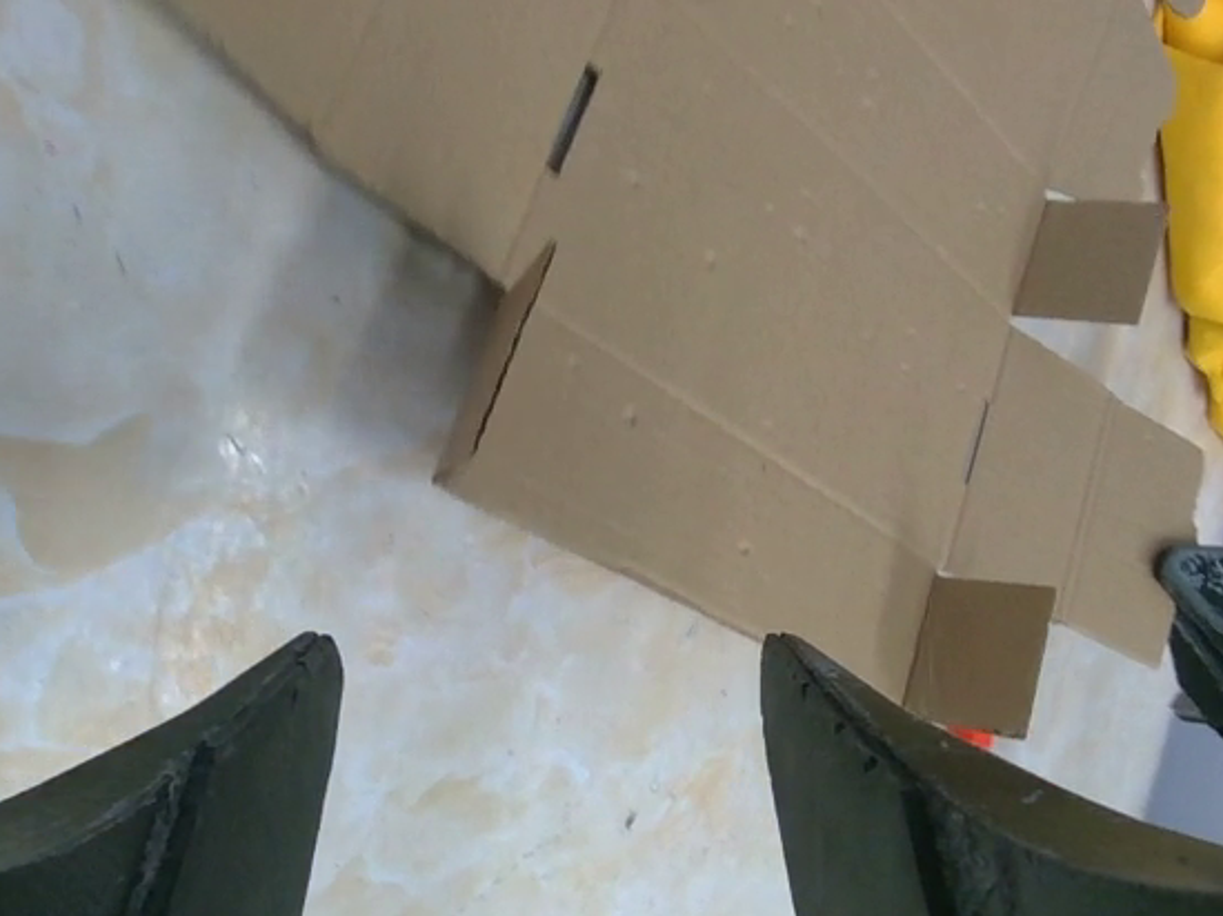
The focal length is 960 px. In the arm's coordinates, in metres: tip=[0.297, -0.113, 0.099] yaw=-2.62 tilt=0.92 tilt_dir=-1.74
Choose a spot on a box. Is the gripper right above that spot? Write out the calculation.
Box: at (737, 178)
Going straight down, the gripper lands at: (295, 557)
Error right in the image ≈ 0.119 m
Error up in the image ≈ 0.089 m
Image right, in the arm's axes = (cos(yaw), sin(yaw)) = (cos(-2.62), sin(-2.62)) = (-0.867, -0.498)
Image up, in the arm's axes = (-sin(yaw), cos(yaw)) = (0.498, -0.867)
Move = error right · image right + error up · image up = 0.119 · (-0.867, -0.498) + 0.089 · (0.498, -0.867) = (-0.059, -0.136) m
Goal = tip + move = (0.297, -0.113) + (-0.059, -0.136) = (0.238, -0.249) m
Length of the move = √((-0.059)² + (-0.136)²) = 0.148 m
Lined up (within 0.02 m)? 0.148 ≥ 0.02, so no
